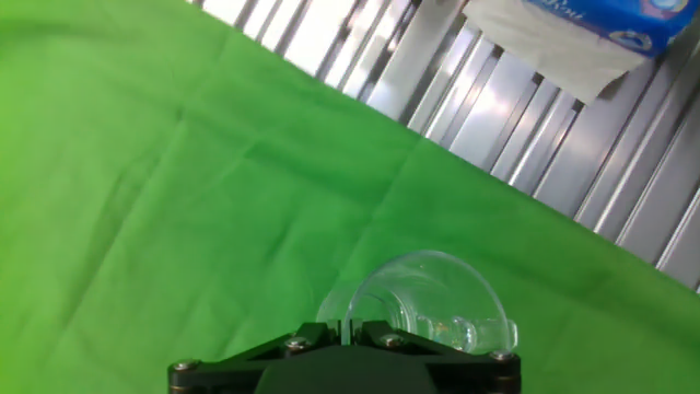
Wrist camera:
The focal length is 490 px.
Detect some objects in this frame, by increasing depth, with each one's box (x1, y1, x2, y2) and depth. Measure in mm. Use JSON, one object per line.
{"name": "white tissue", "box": [464, 0, 648, 104], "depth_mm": 395}
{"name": "green cloth", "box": [0, 0, 700, 394], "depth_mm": 410}

